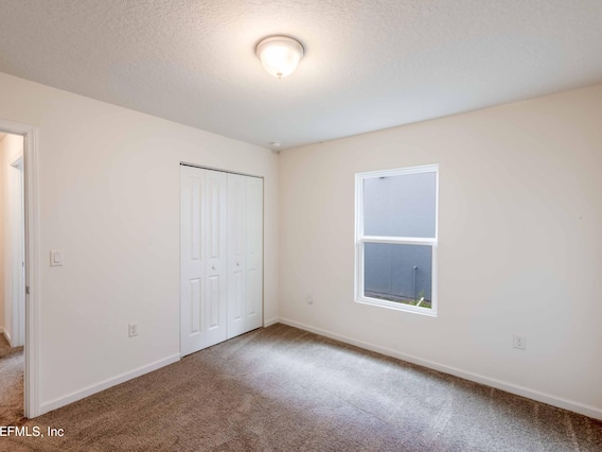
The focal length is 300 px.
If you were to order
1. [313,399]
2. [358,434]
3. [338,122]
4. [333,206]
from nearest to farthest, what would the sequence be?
[358,434], [313,399], [338,122], [333,206]

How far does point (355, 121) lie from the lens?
3.00m

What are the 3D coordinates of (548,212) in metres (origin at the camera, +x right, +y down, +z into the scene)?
(1.96, -0.11, 2.46)

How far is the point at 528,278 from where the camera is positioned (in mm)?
2541

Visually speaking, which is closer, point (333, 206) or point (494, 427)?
point (494, 427)

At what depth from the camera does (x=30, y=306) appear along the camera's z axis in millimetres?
2086

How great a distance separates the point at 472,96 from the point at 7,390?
453cm

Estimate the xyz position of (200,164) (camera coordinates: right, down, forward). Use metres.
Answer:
(-1.12, -0.68, 3.24)

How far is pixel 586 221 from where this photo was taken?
233 cm

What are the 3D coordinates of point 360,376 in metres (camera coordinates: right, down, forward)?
(0.56, 1.41, 2.82)

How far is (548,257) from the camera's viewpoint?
8.10 feet

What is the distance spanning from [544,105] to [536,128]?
7.1 inches

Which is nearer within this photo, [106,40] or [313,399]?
[106,40]

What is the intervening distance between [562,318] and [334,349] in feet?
6.70

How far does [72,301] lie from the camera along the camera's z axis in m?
2.29

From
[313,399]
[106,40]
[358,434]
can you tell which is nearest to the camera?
[106,40]

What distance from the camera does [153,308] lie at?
2839mm

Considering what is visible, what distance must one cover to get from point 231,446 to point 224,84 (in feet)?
8.09

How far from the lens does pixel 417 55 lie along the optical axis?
6.02 feet

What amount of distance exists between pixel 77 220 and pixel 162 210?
730 millimetres

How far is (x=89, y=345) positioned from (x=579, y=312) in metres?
3.87

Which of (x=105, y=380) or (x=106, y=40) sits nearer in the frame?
(x=106, y=40)

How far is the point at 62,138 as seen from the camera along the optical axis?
87.9 inches
